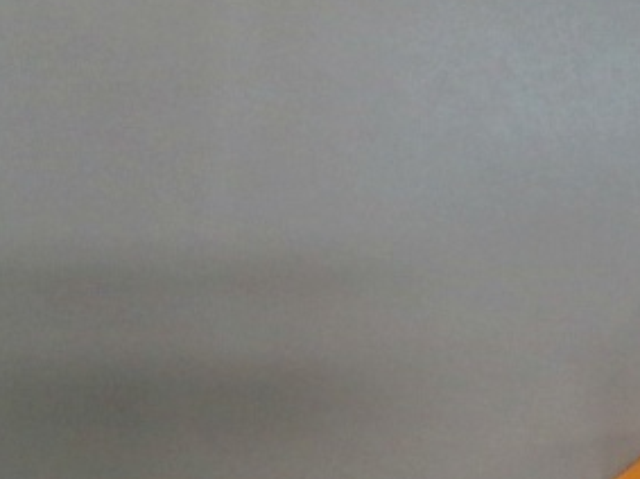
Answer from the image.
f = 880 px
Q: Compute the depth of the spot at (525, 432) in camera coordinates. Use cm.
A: roughly 59.9 cm
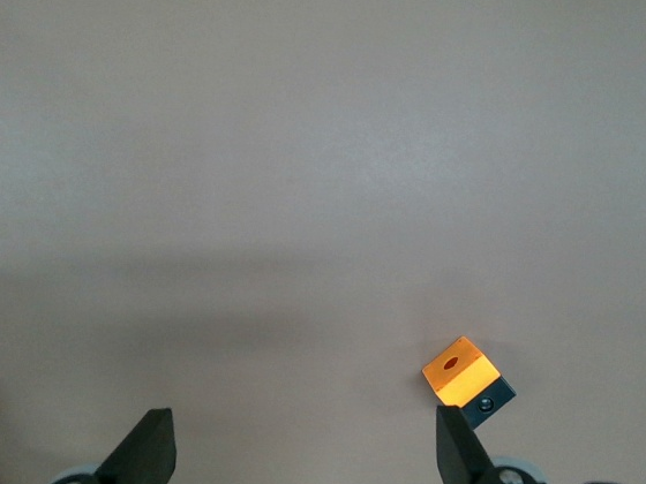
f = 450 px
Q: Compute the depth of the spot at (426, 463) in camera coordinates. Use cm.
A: roughly 59.0 cm
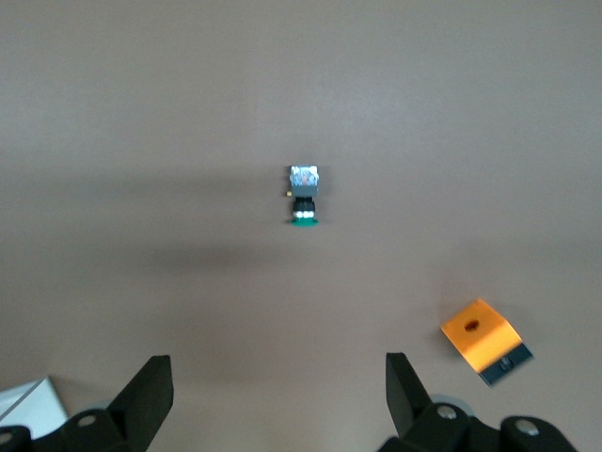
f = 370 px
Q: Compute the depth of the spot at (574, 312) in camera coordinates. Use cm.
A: roughly 53.1 cm
